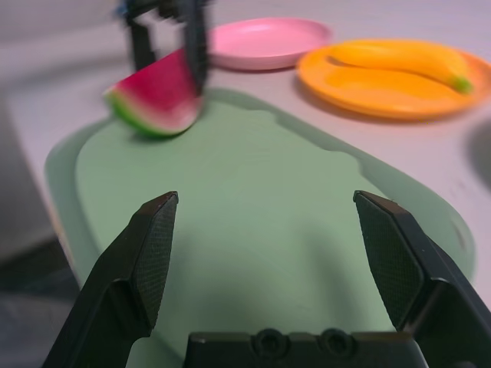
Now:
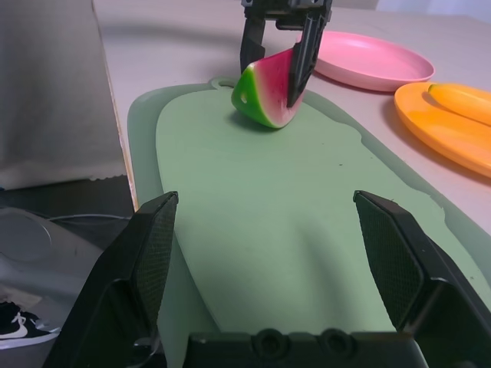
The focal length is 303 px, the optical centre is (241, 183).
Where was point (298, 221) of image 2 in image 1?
[232, 218]
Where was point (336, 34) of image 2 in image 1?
[233, 24]
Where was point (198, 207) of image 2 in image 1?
hidden
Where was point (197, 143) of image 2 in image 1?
[120, 175]
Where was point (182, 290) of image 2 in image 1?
hidden
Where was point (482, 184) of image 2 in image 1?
[391, 126]
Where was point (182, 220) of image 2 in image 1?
hidden
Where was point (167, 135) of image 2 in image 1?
[89, 176]
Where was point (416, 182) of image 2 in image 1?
[334, 144]
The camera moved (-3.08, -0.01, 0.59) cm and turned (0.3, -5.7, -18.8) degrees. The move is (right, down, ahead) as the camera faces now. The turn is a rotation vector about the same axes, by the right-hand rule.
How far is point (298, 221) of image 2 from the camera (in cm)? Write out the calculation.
In image 1: (232, 218)
Lens distortion: small
Without the rotation = (232, 218) rotated by (-0.3, 5.7, 18.8) degrees = (251, 220)
Parallax in x = 251 - 298 = -47 px
Pixels from centre = 251 - 241 = 10 px
Depth = (focal length * move right - pixels from centre * move ahead) / parallax = (303 * (-3.08) - 10 * 0.59) / (-47) = (-933.24 - 5.9) / (-47) = -939.14 / (-47) = 20.0 cm
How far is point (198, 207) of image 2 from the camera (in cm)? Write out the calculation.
In image 1: hidden, so can't triangulate
Depth by eye ~ 19.6 cm
